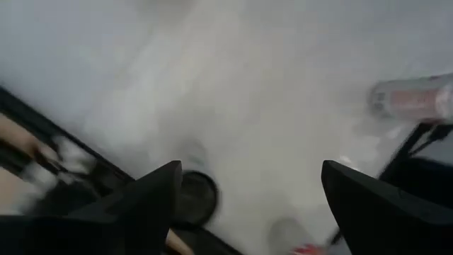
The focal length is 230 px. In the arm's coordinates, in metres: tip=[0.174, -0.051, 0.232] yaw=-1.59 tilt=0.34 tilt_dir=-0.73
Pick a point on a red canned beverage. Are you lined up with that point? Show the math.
Red canned beverage: pixel (415, 99)
Going straight down, the gripper lands at: (200, 127)
Offset right in the picture ≈ 0.292 m
Offset up in the picture ≈ 0.042 m
Picture right, in the arm's axes = (cos(yaw), sin(yaw)) = (cos(-1.59), sin(-1.59)) = (-0.019, -1.000)
Picture up, in the arm's axes = (-sin(yaw), cos(yaw)) = (1.000, -0.019)
Move = offset right × picture right + offset up × picture up = 0.292 × (-0.019, -1.000) + 0.042 × (1.000, -0.019) = (0.036, -0.293) m
New position = tip + move = (0.174, -0.051) + (0.036, -0.293) = (0.210, -0.344) m
Distance to move = √(0.036² + (-0.293)²) = 0.295 m
Lined up (within 0.02 m)? 0.295 ≥ 0.02, so no
